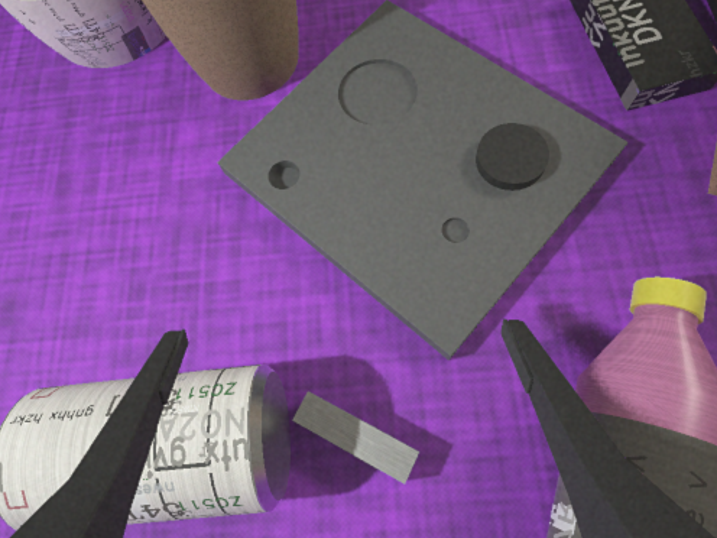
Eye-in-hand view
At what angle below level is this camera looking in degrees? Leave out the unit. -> 71
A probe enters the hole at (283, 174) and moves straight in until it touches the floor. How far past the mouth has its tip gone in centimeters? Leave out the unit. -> 0.9
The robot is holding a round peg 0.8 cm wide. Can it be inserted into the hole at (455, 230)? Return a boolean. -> True
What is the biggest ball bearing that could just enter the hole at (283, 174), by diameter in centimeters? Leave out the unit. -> 2.0
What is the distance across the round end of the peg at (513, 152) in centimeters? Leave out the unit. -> 4.0
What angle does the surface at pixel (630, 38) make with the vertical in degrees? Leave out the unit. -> 90
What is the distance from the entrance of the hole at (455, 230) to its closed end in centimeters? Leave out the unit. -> 0.3
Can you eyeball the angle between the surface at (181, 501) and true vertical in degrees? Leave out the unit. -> 43
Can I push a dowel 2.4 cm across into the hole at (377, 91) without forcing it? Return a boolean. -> True
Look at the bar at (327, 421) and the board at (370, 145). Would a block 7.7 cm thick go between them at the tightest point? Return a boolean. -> False
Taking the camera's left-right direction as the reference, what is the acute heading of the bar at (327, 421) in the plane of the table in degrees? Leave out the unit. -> 27
